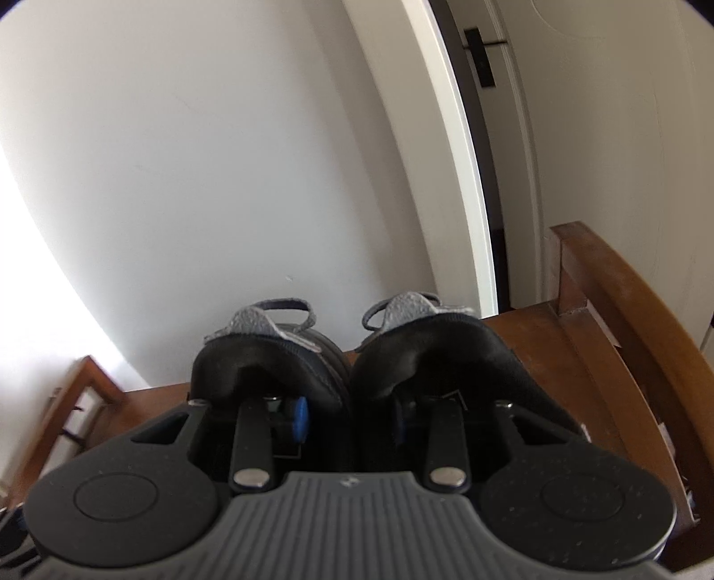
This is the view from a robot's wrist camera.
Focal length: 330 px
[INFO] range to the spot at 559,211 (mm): 736
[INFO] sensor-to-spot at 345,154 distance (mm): 351
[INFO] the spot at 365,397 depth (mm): 98
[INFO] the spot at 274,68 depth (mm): 291
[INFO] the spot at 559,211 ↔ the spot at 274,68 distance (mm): 781
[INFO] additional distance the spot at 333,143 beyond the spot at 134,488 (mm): 298
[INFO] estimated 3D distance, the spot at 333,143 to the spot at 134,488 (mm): 368
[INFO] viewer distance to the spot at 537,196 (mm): 768
